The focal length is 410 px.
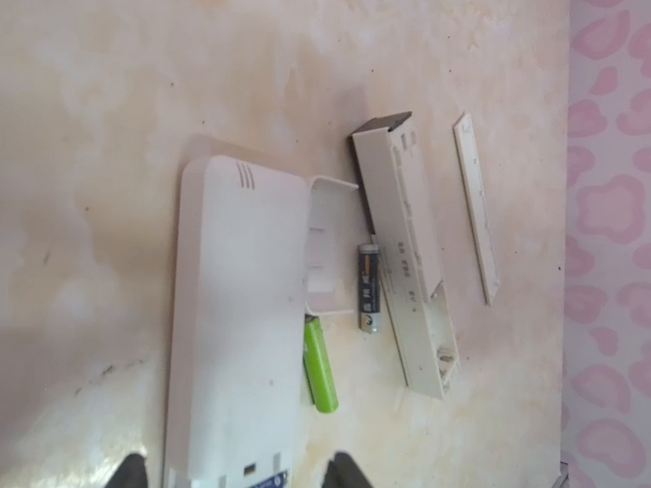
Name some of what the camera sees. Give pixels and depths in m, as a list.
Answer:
- slimmer white remote (405, 256): 0.223 m
- curved white bay cover (331, 238): 0.202 m

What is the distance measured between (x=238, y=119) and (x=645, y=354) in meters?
0.71

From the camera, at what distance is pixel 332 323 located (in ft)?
0.67

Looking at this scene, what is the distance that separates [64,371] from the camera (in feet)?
0.33

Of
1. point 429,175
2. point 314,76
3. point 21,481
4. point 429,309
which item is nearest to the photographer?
point 21,481

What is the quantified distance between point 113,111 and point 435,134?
233mm

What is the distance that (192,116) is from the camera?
0.14m

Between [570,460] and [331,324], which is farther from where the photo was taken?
[570,460]

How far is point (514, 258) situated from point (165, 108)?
40.6cm

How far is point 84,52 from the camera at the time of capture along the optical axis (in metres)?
0.10

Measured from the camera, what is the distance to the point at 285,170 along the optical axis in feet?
0.57

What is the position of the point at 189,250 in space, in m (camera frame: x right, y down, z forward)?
(-0.043, 0.002, 0.124)

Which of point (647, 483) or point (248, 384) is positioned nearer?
point (248, 384)

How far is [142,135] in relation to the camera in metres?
0.12

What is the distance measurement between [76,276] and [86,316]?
1.1 cm

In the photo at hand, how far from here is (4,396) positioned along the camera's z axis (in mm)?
88

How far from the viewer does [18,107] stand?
0.09 m

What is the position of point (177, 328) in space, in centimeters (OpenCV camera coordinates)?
(-4.8, 2.5, 12.6)
